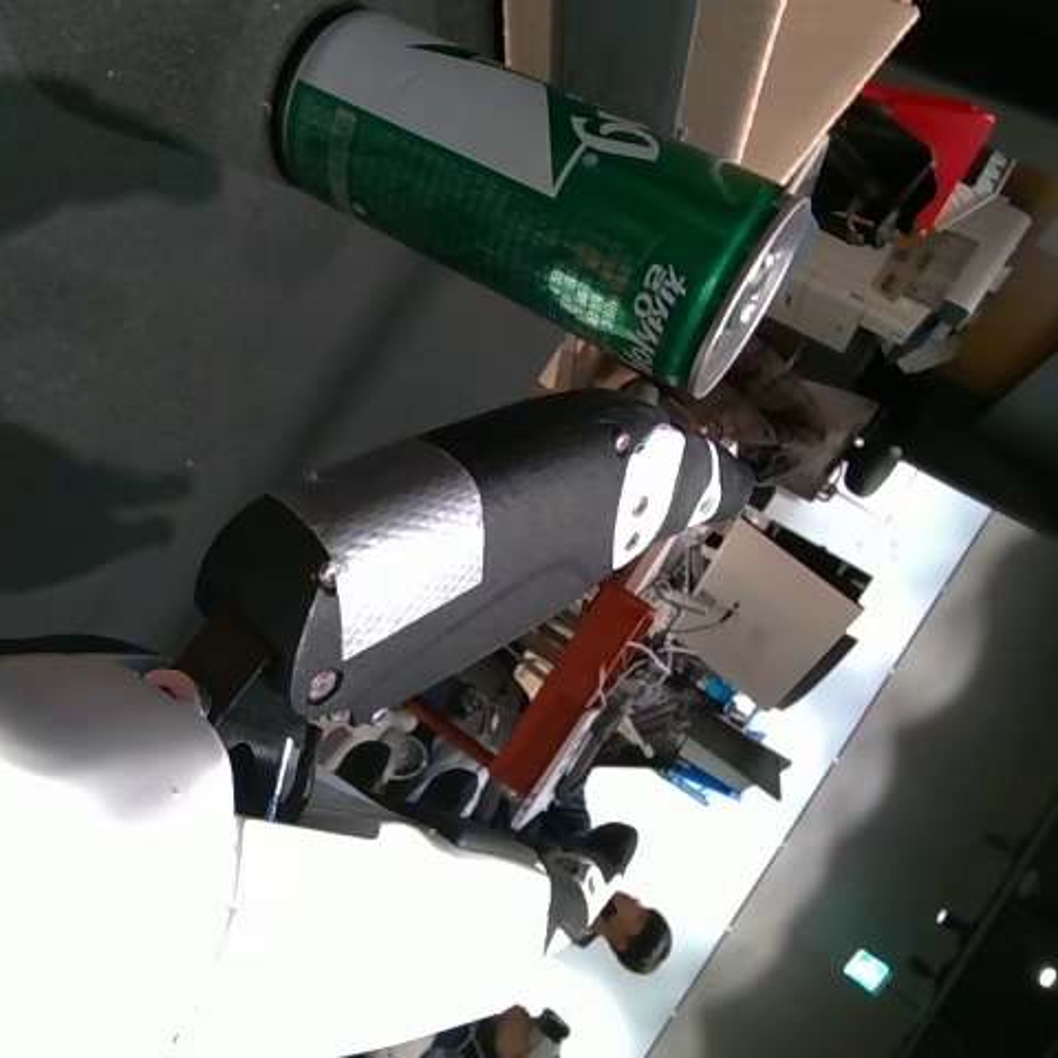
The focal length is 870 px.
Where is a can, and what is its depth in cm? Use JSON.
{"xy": [653, 247], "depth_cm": 18.3}
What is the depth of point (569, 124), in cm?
19.3
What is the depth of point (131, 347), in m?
0.227
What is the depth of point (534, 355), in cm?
51.9
